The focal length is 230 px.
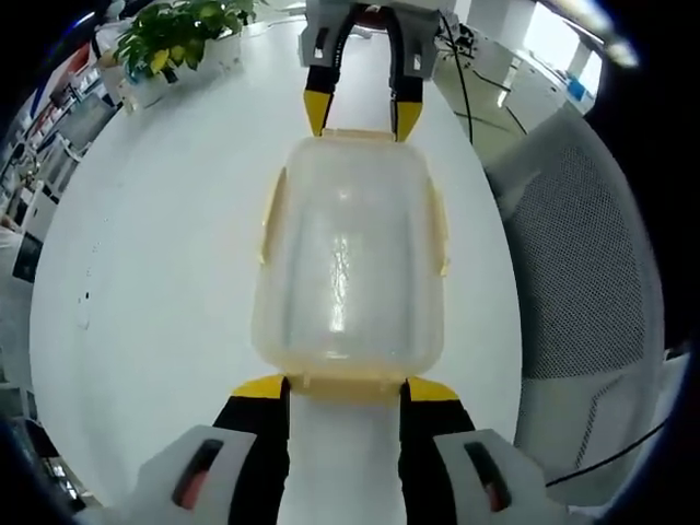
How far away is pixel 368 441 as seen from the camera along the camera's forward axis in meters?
0.158

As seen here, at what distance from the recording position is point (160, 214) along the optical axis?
8.84 inches

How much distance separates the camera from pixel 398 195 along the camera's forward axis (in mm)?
222

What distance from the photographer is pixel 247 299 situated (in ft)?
0.642

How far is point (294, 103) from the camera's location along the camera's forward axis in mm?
294

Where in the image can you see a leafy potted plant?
(175,38)

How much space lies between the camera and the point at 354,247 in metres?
0.202

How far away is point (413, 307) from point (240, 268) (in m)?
0.164

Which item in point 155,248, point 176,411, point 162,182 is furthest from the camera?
point 162,182

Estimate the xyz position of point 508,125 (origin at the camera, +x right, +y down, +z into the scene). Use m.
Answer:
(1.588, -1.431, 1.535)

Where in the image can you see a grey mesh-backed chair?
(591, 273)

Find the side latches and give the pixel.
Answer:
(438, 224)

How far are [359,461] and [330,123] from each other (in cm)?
39.1

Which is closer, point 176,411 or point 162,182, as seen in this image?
point 176,411

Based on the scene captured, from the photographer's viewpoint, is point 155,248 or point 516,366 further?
point 155,248

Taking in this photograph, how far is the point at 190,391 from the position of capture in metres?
0.164

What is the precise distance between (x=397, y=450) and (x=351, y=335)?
0.383ft

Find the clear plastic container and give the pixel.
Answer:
[348, 263]

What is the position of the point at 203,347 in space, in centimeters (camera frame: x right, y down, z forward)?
(-13.4, 7.2, 17.9)

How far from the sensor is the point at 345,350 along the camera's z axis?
0.170m

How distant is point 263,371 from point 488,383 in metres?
0.210

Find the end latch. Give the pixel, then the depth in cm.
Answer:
[346,383], 10.6 cm
